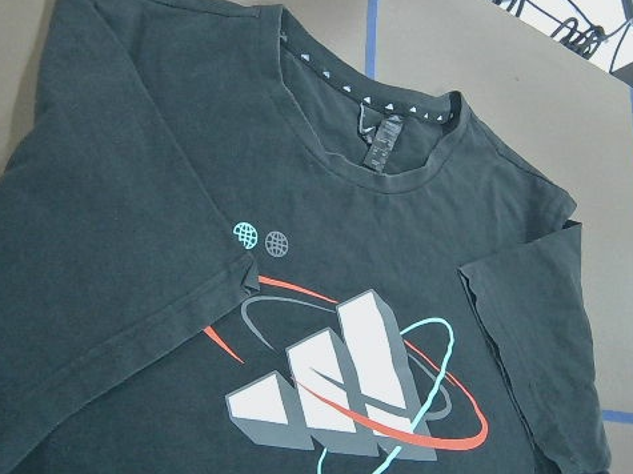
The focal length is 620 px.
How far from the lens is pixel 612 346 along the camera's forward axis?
0.603 m

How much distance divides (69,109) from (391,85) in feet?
0.850

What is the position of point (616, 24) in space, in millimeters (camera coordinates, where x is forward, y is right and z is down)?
(1013, 489, -347)

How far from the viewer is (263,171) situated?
42.5 cm

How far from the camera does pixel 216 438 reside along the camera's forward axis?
0.357m

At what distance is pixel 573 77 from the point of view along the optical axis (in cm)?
69.8

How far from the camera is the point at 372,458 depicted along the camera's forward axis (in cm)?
41.2

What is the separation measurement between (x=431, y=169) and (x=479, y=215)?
0.209 feet

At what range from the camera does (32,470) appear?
0.988 feet

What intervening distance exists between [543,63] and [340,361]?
1.420ft

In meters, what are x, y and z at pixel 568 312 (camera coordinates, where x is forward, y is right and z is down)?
(0.543, 0.222, 0.067)

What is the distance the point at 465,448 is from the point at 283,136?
0.874 feet

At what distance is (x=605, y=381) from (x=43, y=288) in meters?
0.504

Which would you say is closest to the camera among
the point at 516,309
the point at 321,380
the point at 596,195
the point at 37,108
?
the point at 37,108

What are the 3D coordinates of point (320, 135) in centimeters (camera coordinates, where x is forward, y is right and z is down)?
(46.2, 0.3, -7.5)

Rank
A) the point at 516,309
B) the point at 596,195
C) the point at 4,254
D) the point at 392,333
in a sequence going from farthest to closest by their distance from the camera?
the point at 596,195 > the point at 516,309 > the point at 392,333 > the point at 4,254

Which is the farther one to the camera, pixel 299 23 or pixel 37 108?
pixel 299 23

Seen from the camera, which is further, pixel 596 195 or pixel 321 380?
pixel 596 195

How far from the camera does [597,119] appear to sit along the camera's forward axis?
703mm

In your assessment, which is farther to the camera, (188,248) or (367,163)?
(367,163)

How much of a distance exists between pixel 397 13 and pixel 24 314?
0.400 metres

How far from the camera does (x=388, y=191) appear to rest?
481 mm

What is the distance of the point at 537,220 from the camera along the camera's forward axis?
1.864 ft
